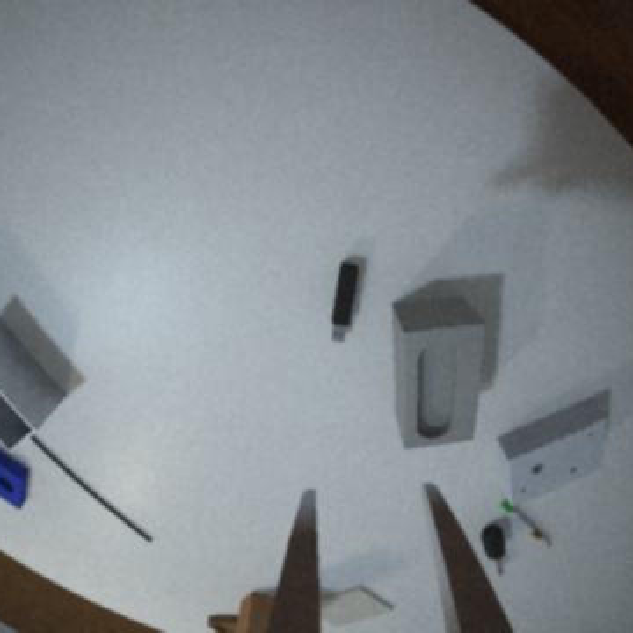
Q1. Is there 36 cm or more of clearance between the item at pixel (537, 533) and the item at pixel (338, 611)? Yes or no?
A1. No

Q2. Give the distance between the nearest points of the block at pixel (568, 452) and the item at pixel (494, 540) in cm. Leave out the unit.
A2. 5

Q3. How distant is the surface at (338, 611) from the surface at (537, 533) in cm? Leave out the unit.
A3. 25

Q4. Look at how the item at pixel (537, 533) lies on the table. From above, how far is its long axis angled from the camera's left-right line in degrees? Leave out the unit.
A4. 45

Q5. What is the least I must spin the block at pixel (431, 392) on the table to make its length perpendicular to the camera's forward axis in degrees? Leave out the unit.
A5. 83

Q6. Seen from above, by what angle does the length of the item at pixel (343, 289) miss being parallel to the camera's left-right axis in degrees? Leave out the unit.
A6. 82

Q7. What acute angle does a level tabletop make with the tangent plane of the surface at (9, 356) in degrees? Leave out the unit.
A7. 90

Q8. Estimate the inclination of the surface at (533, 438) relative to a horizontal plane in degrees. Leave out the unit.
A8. 89

